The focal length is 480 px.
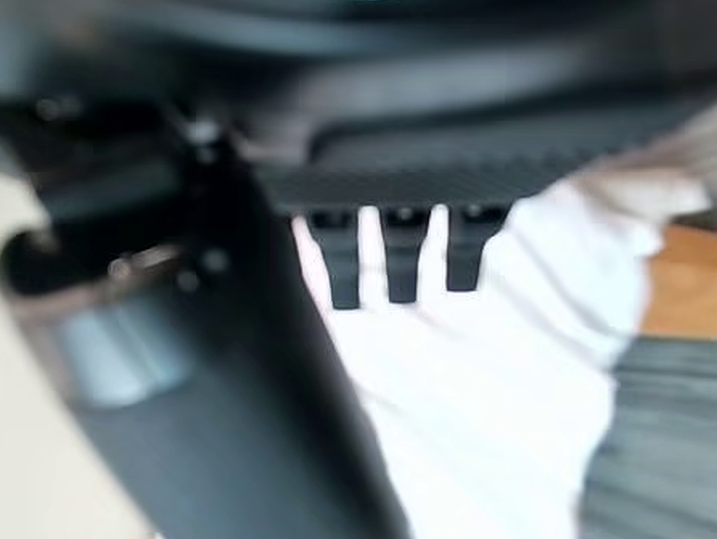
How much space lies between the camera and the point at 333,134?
0.226 ft

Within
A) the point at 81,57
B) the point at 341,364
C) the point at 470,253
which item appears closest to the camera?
the point at 81,57

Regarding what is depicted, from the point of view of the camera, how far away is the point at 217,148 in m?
0.073

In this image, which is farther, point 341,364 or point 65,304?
point 341,364

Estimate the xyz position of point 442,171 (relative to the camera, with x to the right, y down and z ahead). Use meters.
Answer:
(0.013, -0.015, 0.075)

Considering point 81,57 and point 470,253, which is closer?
point 81,57

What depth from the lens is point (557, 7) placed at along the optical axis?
0.053 metres

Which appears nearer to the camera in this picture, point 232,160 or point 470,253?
point 232,160

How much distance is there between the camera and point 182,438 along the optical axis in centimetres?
7.2

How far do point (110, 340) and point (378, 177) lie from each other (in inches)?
1.73

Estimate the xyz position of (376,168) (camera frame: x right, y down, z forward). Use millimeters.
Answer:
(3, -15, 75)

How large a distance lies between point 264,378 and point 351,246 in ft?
0.185

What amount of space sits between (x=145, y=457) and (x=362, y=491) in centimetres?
3.8

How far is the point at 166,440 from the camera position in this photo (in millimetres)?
72

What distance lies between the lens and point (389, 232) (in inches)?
4.71

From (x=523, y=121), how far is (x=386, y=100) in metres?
0.018

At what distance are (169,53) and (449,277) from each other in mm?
104

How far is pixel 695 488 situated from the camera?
1.989 feet

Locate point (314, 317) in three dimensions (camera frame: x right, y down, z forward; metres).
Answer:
(-0.008, 0.009, 0.086)

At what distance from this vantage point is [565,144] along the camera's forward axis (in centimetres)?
6.8

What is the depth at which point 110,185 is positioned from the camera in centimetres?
6.8

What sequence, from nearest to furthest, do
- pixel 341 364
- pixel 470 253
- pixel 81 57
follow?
pixel 81 57 → pixel 341 364 → pixel 470 253
